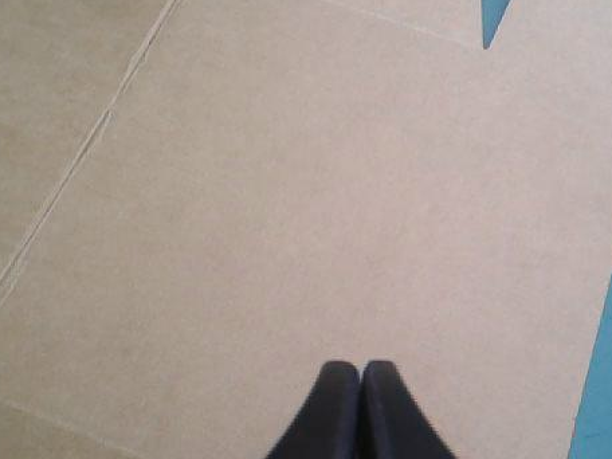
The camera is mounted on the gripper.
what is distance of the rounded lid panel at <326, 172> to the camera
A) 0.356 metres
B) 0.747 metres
A
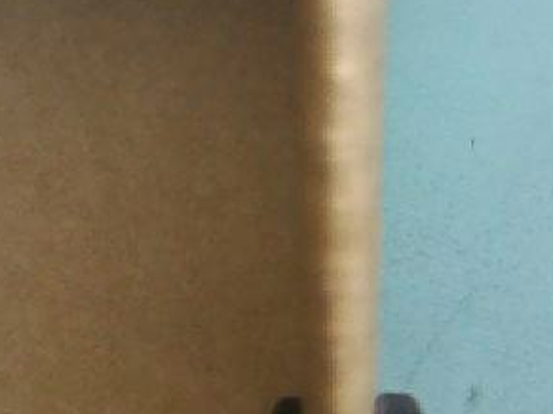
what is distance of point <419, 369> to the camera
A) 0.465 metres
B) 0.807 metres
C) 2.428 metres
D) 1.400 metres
A
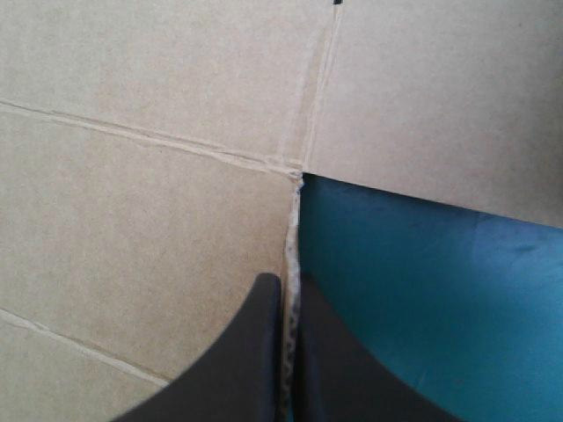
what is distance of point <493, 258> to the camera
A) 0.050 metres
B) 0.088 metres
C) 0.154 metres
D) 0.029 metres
C
